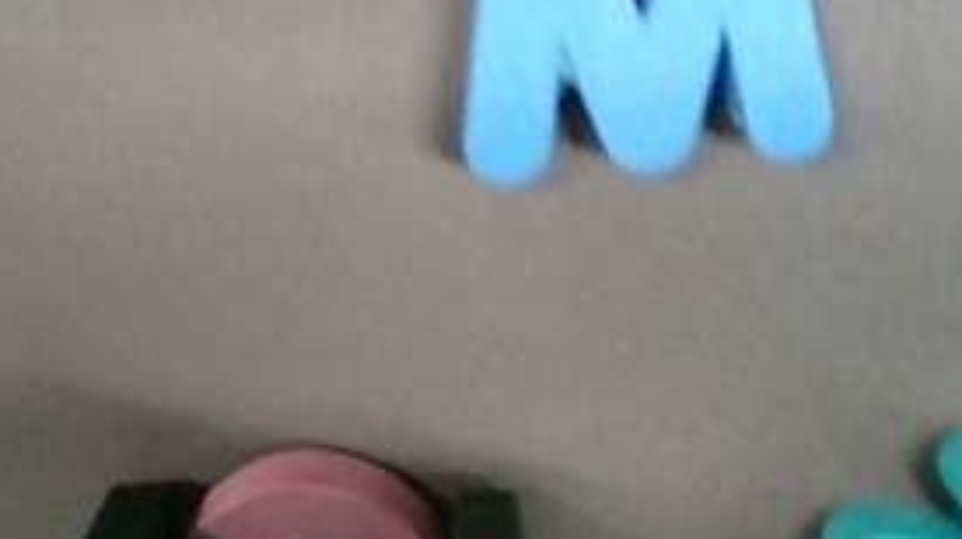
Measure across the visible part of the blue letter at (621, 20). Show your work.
Real size ≈ 3.4 cm
Endpoints: (475, 32), (813, 5)
Apparent size = √((813 − 475)² + (32 − 5)²) = 339 px
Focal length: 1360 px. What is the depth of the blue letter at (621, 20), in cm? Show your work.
Distance = focal length × real size ÷ apparent size = 1360 × 3.4 ÷ 339 = 13.6 cm
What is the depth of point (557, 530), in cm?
15.7
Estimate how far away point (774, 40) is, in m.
0.138
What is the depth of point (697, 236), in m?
0.150
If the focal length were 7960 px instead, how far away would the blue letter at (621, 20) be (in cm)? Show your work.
Distance = focal length × real size ÷ apparent size = 7960 × 3.4 ÷ 339 = 79.8 cm
